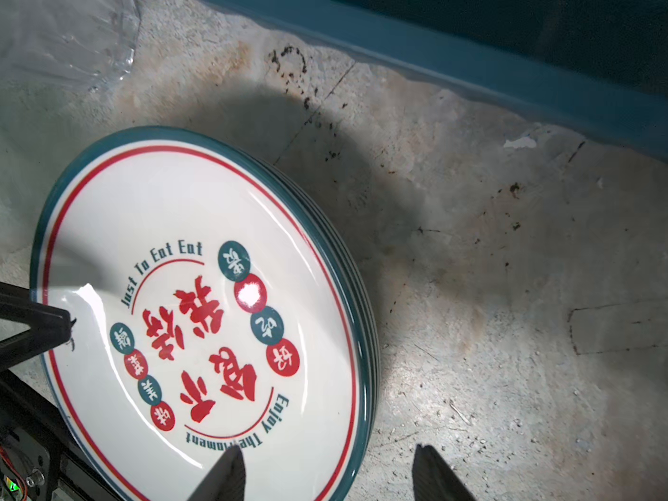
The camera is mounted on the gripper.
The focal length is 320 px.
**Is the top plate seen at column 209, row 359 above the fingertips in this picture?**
yes

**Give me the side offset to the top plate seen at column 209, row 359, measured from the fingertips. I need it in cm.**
left by 6.2

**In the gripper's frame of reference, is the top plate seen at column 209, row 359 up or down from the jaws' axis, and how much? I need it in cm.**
down by 2.5

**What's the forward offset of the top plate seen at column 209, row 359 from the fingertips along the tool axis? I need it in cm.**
7.4

